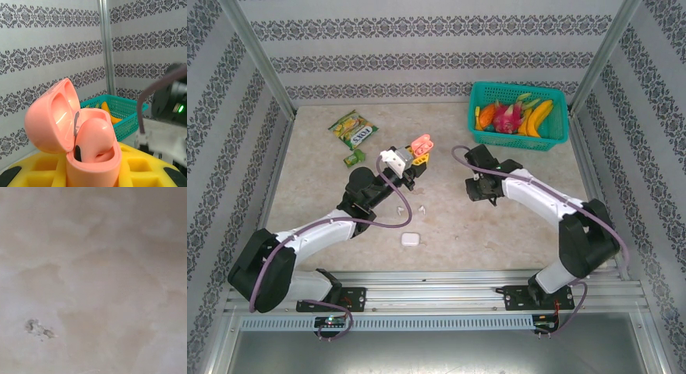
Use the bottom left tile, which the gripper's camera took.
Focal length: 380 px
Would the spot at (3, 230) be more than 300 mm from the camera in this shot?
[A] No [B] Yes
[A]
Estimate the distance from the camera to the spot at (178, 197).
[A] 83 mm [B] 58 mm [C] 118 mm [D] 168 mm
[D]
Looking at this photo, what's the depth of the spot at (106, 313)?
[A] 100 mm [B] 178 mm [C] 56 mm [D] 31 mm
[B]
